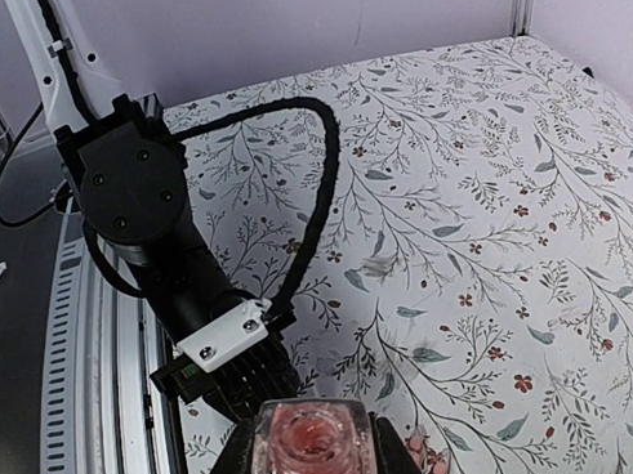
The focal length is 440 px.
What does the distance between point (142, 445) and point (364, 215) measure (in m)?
0.31

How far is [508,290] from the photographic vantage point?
0.38 m

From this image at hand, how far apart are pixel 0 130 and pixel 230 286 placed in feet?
2.11

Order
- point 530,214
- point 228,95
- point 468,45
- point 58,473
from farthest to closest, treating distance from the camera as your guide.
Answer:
point 468,45
point 228,95
point 530,214
point 58,473

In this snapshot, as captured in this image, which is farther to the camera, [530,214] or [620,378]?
[530,214]

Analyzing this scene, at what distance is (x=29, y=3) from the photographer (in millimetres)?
212

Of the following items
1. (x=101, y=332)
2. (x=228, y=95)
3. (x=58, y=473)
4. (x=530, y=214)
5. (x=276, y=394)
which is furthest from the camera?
(x=228, y=95)

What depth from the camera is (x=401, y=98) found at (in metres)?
0.61

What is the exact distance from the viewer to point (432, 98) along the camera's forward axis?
0.60 meters

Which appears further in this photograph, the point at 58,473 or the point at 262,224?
the point at 262,224

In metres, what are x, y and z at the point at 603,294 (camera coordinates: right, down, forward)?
(0.277, 0.059, 0.361)

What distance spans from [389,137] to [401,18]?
0.33m

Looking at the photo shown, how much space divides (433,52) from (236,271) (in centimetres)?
52.8

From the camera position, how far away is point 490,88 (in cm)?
60.7

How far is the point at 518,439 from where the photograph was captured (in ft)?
0.95

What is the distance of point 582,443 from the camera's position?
0.28 meters

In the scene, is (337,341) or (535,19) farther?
(535,19)

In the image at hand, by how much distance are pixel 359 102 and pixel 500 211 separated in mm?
271

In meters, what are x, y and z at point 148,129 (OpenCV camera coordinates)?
(-0.119, -0.075, 0.289)

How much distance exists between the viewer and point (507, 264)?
0.40m

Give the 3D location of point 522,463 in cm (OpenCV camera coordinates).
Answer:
(15.6, 17.3, 27.9)

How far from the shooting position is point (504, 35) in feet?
2.61

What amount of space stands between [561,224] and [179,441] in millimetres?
425
